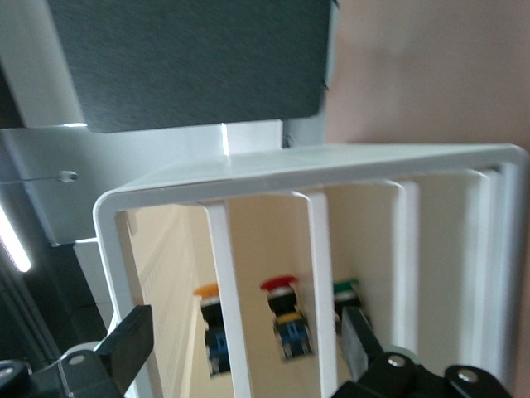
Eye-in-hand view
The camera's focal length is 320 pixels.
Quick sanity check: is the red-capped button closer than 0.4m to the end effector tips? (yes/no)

yes

